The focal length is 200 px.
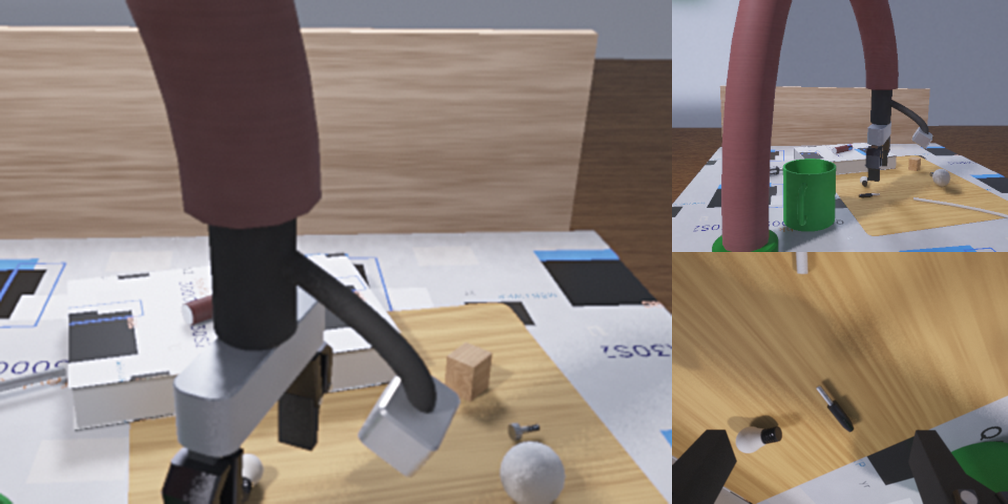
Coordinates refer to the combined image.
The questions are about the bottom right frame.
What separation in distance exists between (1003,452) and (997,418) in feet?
0.090

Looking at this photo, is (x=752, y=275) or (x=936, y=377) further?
(x=936, y=377)

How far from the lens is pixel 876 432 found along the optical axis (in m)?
0.166

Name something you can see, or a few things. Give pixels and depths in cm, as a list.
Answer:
- plug (836, 410): 14.6 cm
- bulb (757, 437): 15.2 cm

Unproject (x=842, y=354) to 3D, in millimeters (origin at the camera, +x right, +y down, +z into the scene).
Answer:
(2, -15, 134)

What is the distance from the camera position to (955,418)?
15.8cm

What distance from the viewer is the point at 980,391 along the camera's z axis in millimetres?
145

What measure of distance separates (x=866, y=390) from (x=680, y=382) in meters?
0.136

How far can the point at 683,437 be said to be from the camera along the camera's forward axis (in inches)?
6.90

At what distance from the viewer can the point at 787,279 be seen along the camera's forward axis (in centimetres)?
11.3

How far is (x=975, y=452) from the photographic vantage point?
164 millimetres

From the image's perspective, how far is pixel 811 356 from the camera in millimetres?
135

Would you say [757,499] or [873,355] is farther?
[757,499]

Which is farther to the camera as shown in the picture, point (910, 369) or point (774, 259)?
point (910, 369)

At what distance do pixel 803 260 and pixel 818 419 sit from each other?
11.0cm

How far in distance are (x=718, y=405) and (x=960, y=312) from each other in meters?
0.180

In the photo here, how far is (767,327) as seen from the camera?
0.416ft

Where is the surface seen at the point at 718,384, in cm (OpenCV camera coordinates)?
(-8.9, 0.5, 14.8)
